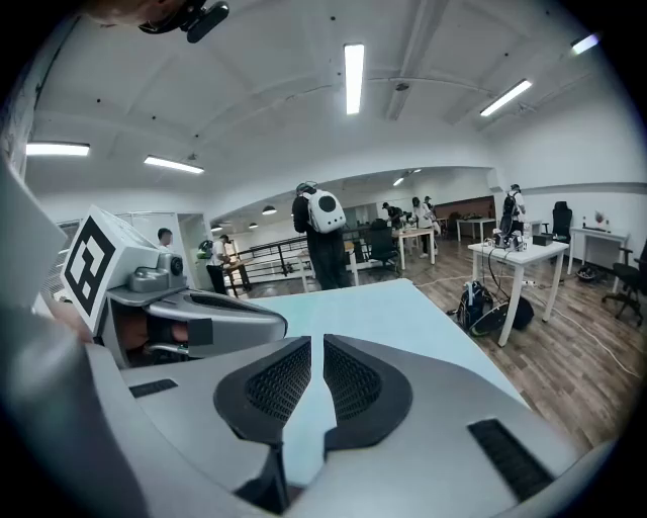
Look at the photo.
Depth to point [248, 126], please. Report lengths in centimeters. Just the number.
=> 236
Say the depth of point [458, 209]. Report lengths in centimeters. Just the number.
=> 379
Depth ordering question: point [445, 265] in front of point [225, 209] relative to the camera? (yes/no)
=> Yes.
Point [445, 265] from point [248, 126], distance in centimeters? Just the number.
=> 484
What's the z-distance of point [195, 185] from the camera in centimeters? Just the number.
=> 292
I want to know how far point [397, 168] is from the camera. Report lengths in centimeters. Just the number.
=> 273
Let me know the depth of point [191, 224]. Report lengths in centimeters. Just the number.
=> 311
